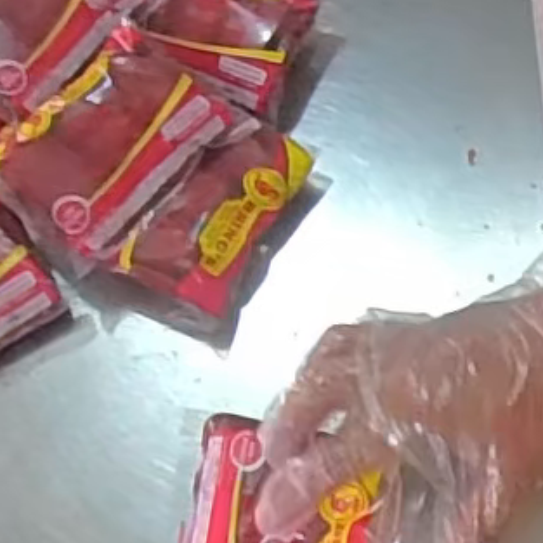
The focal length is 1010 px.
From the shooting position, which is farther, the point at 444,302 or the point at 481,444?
the point at 444,302

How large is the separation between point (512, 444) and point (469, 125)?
0.845 feet

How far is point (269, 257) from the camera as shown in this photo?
0.67m

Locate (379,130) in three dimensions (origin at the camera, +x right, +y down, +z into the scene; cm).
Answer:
(7.3, -9.6, 68.0)

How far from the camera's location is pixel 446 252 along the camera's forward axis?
2.097 feet

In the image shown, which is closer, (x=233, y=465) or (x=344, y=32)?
(x=233, y=465)

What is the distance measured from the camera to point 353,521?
1.814 feet

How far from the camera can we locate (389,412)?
510 millimetres

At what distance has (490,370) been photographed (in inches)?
19.98

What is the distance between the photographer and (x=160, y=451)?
619 mm

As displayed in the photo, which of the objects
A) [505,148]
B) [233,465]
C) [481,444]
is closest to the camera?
[481,444]

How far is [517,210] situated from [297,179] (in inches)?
5.69

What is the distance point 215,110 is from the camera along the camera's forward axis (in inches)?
24.87

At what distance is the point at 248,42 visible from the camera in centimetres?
67.0

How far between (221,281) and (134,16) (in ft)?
0.65

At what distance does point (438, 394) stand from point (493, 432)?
0.03 m

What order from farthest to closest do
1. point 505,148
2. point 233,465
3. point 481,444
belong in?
1. point 505,148
2. point 233,465
3. point 481,444

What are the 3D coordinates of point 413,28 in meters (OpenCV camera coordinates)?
(0.103, -0.176, 0.719)

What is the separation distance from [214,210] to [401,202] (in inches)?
4.92

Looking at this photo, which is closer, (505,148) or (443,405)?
(443,405)

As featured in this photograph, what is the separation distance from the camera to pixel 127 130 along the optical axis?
2.019 feet

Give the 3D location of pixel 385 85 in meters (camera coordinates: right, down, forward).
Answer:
(0.080, -0.130, 0.697)

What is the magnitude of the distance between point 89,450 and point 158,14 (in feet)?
0.95
